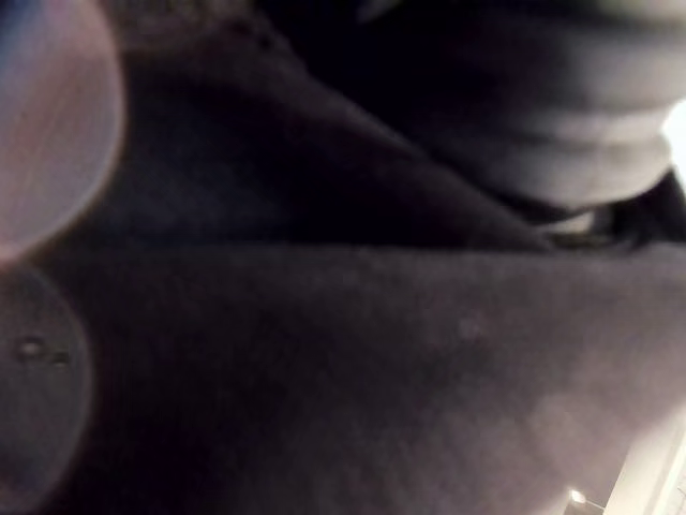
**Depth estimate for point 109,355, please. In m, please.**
Somewhere near 0.146 m.

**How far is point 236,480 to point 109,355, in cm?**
roughly 9.1 cm

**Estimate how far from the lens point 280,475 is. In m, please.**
Looks like 0.113 m.

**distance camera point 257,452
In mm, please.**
Estimated at 113 mm.

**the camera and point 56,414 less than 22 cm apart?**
yep

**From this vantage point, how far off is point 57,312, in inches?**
It's 5.8 in away.

